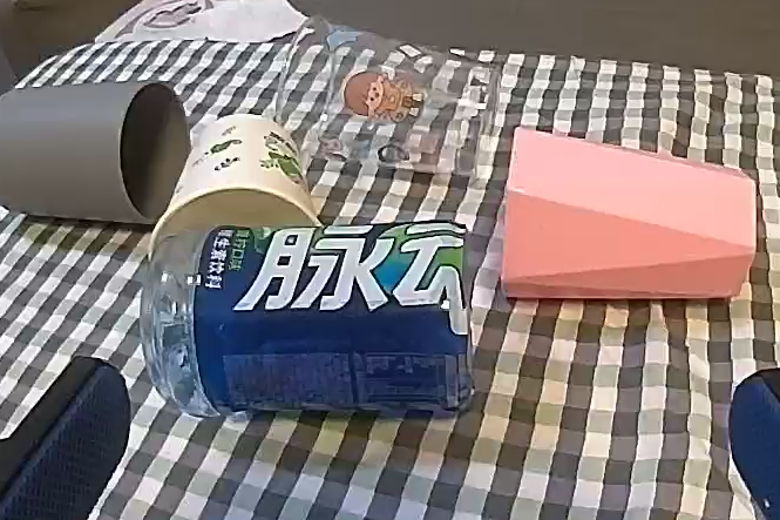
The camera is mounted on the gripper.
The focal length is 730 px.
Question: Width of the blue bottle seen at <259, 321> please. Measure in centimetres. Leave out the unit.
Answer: 6.2

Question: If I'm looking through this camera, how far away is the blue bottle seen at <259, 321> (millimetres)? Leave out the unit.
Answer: 221

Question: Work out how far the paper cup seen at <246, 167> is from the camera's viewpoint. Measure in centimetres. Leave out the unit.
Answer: 28.1

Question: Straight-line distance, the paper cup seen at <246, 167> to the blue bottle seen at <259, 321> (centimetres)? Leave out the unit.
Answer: 7.9

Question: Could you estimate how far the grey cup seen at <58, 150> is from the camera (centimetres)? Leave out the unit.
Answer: 31.7

